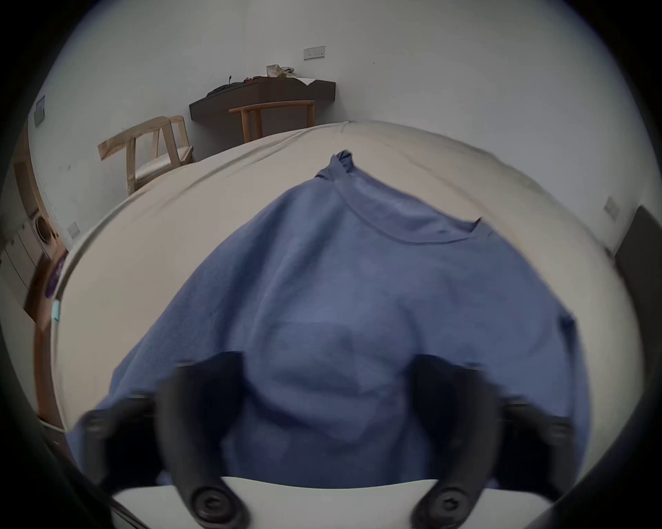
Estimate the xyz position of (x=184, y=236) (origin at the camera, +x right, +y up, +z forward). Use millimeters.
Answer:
(-159, 32, 173)

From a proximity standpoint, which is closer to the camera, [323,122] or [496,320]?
[496,320]

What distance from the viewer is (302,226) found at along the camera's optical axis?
193 mm

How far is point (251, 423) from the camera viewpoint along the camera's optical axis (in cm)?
8.8

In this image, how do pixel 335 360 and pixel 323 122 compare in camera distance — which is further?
pixel 323 122

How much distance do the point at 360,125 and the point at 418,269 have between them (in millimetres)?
797

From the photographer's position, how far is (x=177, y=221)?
0.191 meters

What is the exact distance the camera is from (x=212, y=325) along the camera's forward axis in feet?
0.404

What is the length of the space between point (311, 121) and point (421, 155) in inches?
28.51

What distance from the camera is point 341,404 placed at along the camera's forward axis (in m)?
0.098

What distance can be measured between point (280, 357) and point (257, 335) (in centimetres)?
2.3

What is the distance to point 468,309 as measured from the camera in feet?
0.468

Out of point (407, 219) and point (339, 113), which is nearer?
point (407, 219)

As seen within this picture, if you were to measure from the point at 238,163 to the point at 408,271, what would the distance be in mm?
354

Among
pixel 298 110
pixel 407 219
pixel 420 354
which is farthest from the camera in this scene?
pixel 298 110

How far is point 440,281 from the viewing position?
0.160 meters

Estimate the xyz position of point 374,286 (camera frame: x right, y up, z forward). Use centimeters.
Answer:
(3.5, -1.7, 15.5)

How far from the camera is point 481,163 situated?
20.83 inches

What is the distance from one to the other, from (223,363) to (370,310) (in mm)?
105

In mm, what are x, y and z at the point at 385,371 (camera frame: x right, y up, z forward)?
(35, -69, 113)

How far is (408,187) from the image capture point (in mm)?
256

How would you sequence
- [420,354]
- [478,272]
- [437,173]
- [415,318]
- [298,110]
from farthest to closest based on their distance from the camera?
[298,110] > [437,173] > [478,272] > [415,318] > [420,354]

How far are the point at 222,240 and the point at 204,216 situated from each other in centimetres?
6.3
